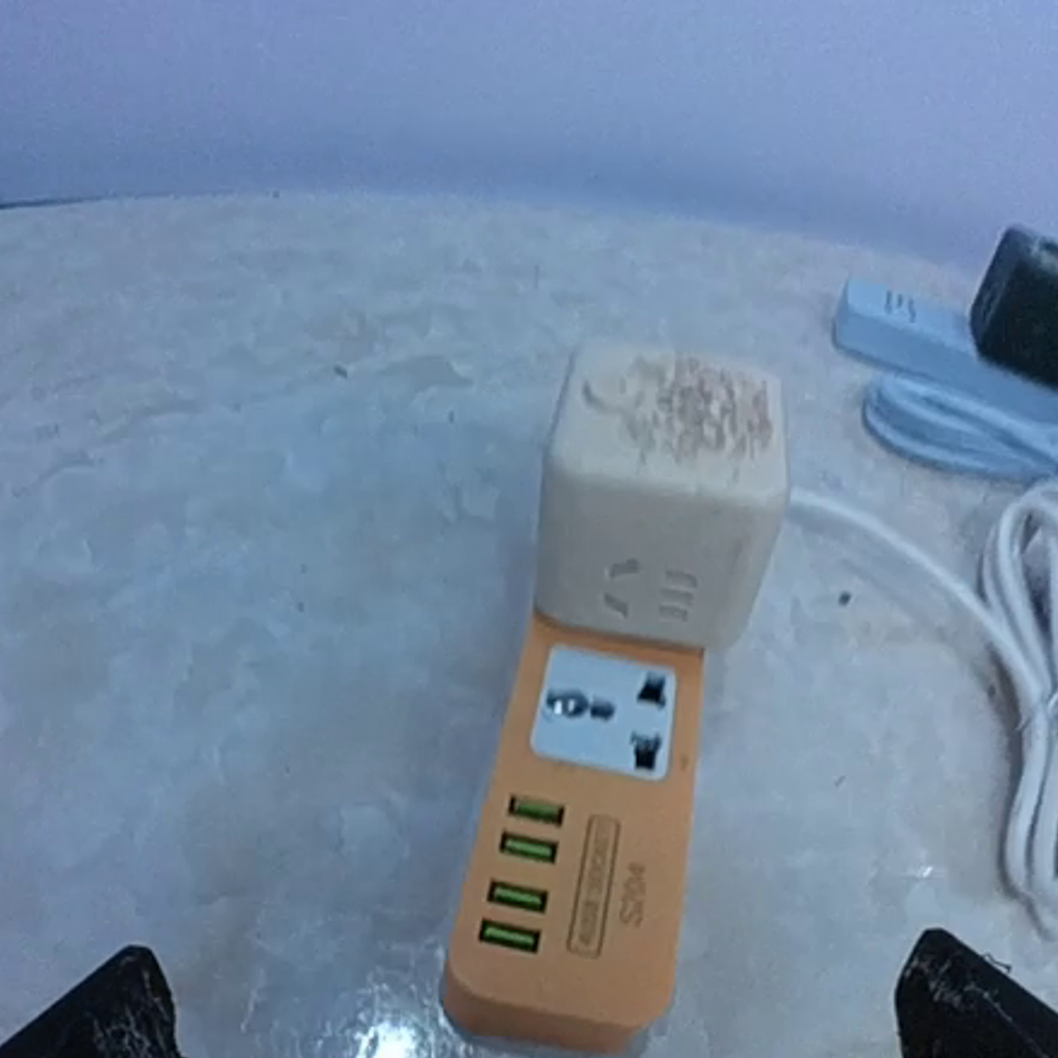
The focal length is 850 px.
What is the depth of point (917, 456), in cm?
34.9
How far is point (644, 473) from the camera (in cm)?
18.4
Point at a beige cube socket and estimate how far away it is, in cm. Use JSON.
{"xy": [668, 451], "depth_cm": 18.8}
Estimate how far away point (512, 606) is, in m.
0.272
